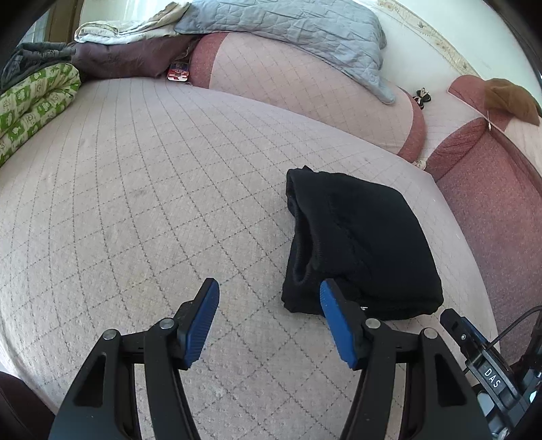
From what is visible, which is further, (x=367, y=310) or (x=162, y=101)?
(x=162, y=101)

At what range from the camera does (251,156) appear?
0.967 ft

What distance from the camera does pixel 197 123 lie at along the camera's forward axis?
0.318 m

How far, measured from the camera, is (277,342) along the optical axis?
149mm

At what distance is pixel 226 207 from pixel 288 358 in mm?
160

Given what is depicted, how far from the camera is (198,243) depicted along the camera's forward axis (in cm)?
18.5

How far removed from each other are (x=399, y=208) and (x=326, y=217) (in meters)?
0.125

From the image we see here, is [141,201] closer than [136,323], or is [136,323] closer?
[136,323]

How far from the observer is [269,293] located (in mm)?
176

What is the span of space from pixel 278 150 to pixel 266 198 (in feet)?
0.394

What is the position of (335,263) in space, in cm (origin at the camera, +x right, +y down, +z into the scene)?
(5.1, 2.8, 15.2)

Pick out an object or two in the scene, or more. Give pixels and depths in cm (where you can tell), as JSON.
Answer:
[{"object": "pink quilted mattress", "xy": [135, 202], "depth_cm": 18.7}, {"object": "grey quilt", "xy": [288, 24]}, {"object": "green patterned blanket", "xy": [30, 105]}, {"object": "long bolster", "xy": [305, 88], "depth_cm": 48.0}]

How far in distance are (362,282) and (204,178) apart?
8.05 inches

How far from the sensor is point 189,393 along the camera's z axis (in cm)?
10.3

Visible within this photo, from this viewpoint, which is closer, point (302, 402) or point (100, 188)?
point (302, 402)

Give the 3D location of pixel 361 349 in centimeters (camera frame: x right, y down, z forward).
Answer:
(3.4, 4.6, 6.2)

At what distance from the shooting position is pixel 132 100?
0.327m

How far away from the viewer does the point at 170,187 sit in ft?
0.708
